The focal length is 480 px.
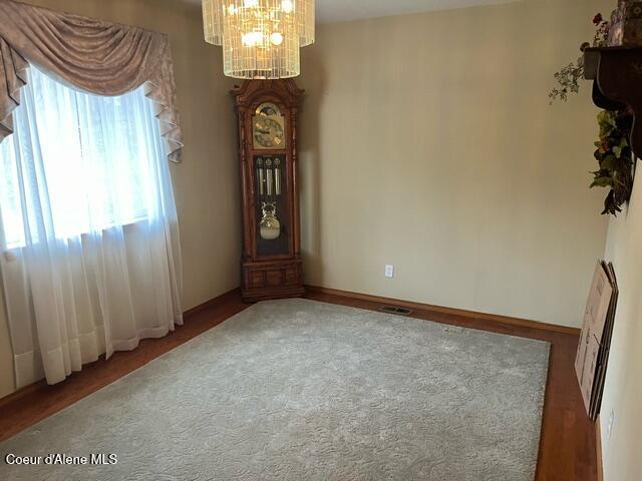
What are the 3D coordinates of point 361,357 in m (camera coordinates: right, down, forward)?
(0.27, 0.79, 3.22)

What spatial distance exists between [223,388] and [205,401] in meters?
0.16

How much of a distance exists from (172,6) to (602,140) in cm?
304

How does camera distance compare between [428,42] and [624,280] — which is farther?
[428,42]

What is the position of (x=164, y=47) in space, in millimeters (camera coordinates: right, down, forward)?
(-1107, -1362, 3355)

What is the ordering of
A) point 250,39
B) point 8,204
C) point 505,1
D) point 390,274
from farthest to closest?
1. point 390,274
2. point 505,1
3. point 8,204
4. point 250,39

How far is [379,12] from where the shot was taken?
3.76m

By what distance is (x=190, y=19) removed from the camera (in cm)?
373

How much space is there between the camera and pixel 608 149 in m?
2.49

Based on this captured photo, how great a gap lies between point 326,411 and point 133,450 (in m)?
0.97

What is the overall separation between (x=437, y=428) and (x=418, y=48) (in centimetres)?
286

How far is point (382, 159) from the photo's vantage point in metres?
4.11

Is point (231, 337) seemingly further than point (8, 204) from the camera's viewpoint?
Yes

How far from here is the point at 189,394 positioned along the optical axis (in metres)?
2.75

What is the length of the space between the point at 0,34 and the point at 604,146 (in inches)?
123

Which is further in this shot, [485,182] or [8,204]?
[485,182]

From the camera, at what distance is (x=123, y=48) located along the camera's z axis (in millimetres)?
3033

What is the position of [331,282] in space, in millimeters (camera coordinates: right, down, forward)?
(102, 403, 4609)

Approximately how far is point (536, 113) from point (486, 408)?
84.8 inches

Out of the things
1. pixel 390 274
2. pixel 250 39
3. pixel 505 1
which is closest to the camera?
pixel 250 39

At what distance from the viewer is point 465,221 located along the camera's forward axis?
388 centimetres

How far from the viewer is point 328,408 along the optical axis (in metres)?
2.60

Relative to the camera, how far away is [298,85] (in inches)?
169
